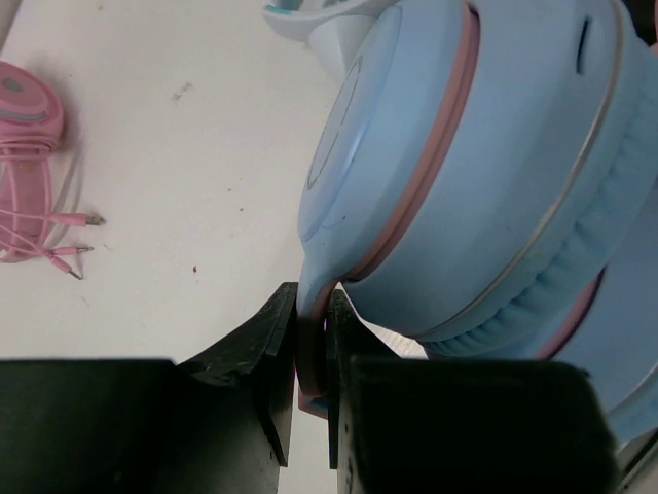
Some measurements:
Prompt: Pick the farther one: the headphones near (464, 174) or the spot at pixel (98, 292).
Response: The spot at pixel (98, 292)

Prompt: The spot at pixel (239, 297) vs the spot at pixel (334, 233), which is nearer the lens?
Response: The spot at pixel (334, 233)

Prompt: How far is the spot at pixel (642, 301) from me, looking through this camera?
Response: Roughly 3.8 inches

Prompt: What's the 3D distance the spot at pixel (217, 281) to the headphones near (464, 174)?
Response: Roughly 11.9 inches

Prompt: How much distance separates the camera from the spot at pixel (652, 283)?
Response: Roughly 3.8 inches

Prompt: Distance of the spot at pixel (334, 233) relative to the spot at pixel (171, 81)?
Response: Roughly 14.3 inches

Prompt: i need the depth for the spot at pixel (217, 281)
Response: Roughly 14.0 inches

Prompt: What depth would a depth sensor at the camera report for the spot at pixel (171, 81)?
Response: Roughly 15.4 inches

